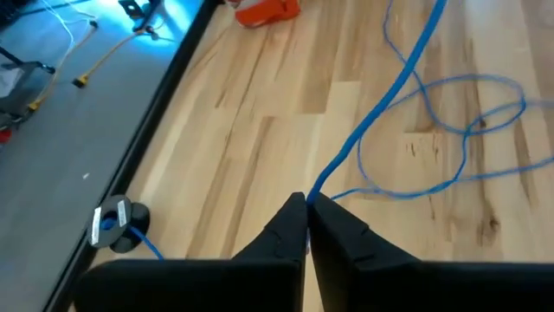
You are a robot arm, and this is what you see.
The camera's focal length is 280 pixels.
I'd like to know the width of the black two-flanged spool located at (127, 213). Round it. Reply in plain English.
Answer:
The width of the black two-flanged spool located at (127, 213) is 0.07m.
